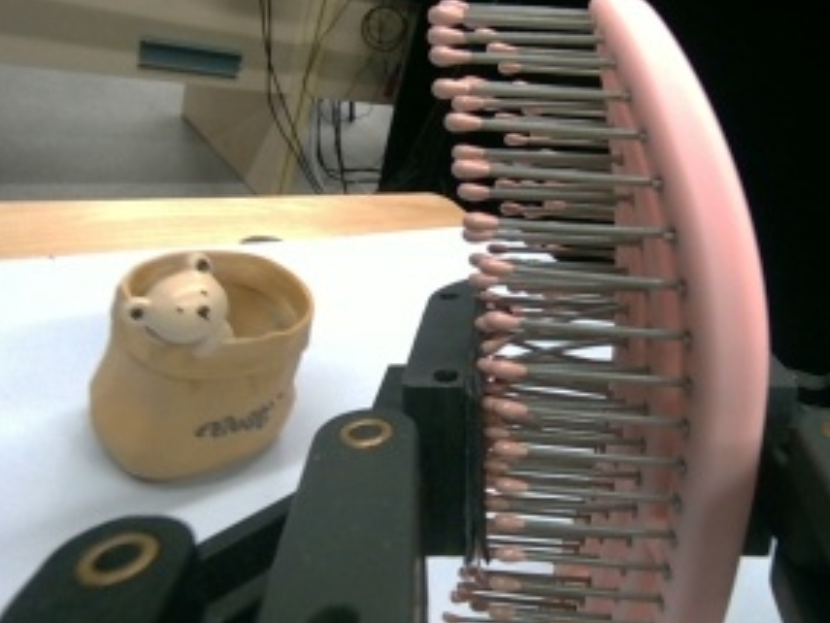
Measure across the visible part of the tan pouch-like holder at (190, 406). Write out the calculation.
Actual size: about 10.3 cm
Edges: (172, 478), (225, 252)
Apparent size = sqrt((225 - 172)^2 + (478 - 252)^2) = 232 px
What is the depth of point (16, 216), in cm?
40.7
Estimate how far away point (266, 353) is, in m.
0.261
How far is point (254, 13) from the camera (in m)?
1.405
